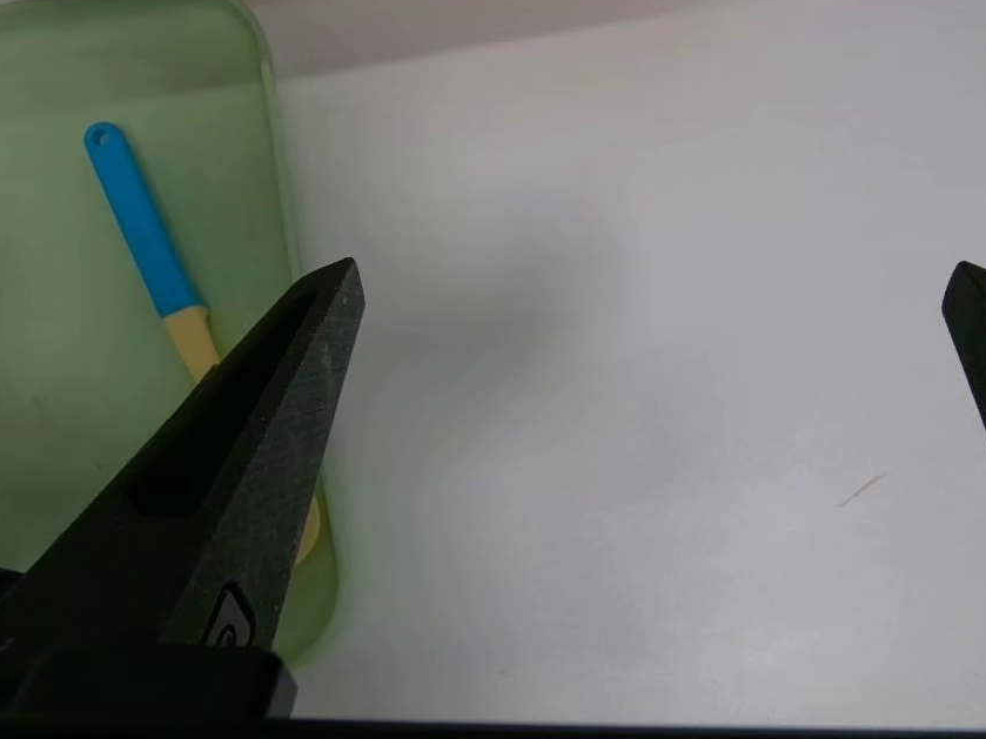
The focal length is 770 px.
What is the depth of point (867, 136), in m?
0.32
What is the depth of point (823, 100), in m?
0.32
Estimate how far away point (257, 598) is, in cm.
8.0
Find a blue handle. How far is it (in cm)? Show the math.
Location: (174, 296)
Opposite edges: (95, 125), (181, 309)
Span in pixels = √((181 - 95)² + (309 - 125)²) = 203 px
Physical span ≈ 8.0 cm
Depth = focal length · physical span / span in pixels = 770 · 8.0 / 203 = 30.3 cm
